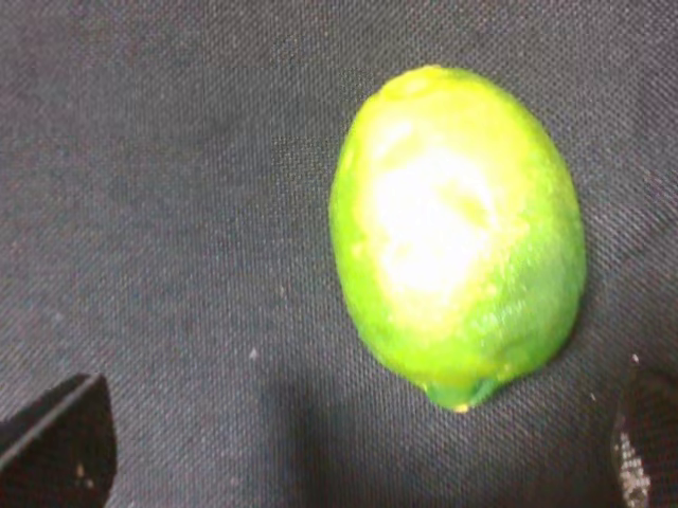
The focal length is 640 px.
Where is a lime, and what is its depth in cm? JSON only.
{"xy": [458, 230], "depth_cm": 14.1}
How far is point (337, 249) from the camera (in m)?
0.162
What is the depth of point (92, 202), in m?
0.204
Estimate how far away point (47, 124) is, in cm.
20.6
